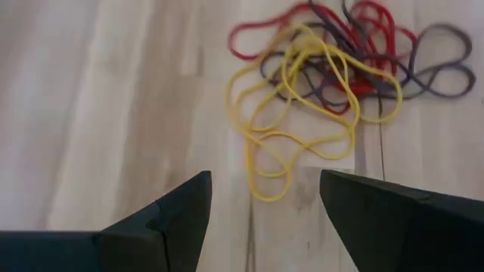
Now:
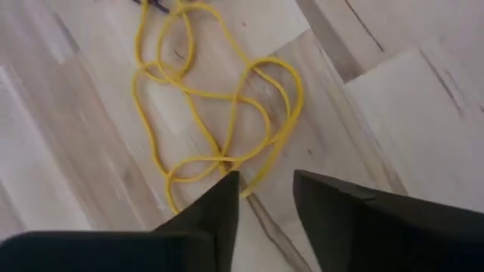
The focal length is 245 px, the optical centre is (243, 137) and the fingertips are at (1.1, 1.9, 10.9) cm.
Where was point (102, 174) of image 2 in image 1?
[154, 165]
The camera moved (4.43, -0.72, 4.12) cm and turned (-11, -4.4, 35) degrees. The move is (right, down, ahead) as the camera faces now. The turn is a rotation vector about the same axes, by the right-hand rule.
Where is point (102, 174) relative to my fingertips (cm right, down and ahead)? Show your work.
In image 1: (154, 165)
Lens distortion: small
Without the rotation = (154, 165) rotated by (11, 4.4, -35) degrees = (192, 159)
Shift in x = 192 - 102 = 90 px
Pixels from centre = 192 - 243 = -51 px
Depth = (focal length * move right - pixels from centre * move ahead) / shift = (245 * 4.43 - (-51) * 4.12) / 90 = (1085.35 - (-210.12)) / 90 = 1295.47 / 90 = 14.4 cm
Right of the camera = (x - centre x) * depth / focal length = (102 - 243) * 14.4 / 245 = -8.3 cm
Down from the camera = (y - centre y) * depth / focal length = (174 - 137) * 14.4 / 245 = 2.2 cm
From the fingertips = (right, down, depth) - fingertips = (-8.3, 2.2, 14.4) - (1.1, 1.9, 10.9) = (-9.4, 0.3, 3.5) cm
Between the fingers? no
